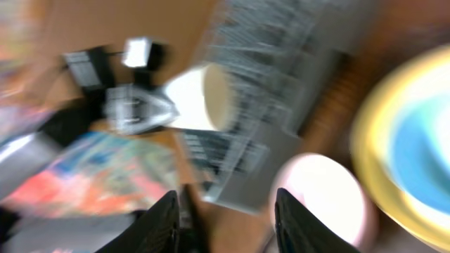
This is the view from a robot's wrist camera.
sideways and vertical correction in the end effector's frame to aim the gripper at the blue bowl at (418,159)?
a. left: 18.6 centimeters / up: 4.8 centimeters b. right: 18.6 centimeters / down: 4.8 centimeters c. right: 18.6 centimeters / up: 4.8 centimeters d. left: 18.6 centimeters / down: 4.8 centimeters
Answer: b
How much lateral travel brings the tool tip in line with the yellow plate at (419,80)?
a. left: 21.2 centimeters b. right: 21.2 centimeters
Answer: b
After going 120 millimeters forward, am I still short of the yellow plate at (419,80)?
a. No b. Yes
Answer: b
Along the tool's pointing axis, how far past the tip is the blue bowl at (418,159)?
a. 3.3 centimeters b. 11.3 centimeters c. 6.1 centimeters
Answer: b
